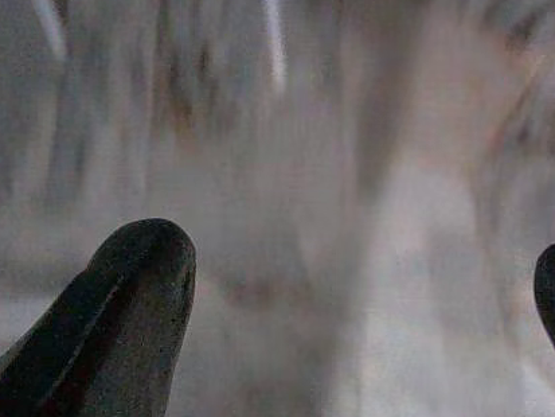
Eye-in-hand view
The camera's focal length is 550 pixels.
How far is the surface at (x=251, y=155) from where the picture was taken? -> around 788 millimetres
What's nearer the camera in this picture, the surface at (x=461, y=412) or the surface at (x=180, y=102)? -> the surface at (x=461, y=412)
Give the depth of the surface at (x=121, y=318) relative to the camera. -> around 72 millimetres
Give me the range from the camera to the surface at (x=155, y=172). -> around 824 millimetres
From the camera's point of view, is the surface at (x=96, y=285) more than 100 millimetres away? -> nope
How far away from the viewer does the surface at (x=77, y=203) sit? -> around 857 millimetres
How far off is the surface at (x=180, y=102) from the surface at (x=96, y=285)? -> around 792 millimetres
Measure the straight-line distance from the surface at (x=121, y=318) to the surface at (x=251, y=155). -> around 721 millimetres
